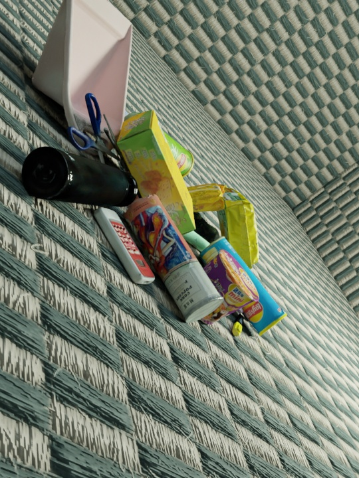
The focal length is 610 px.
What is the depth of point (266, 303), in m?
1.23
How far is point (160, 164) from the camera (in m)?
1.11
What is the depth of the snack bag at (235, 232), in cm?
144.3
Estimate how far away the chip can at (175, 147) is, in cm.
131.1
